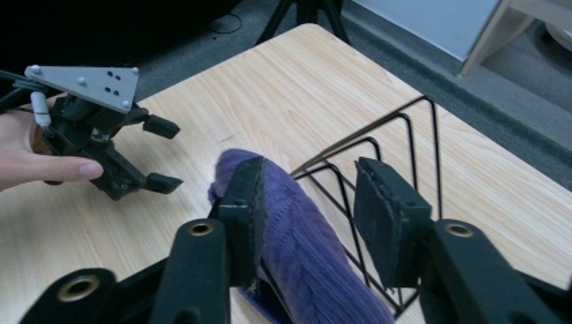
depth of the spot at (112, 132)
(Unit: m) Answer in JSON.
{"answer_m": 0.306}
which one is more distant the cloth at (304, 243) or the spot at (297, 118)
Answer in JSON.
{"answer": "spot at (297, 118)"}
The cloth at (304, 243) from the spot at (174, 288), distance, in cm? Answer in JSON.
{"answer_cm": 9.2}
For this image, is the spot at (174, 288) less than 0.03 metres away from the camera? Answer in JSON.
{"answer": false}
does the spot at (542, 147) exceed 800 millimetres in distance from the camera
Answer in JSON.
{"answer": true}
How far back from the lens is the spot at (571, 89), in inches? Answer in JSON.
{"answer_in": 49.7}
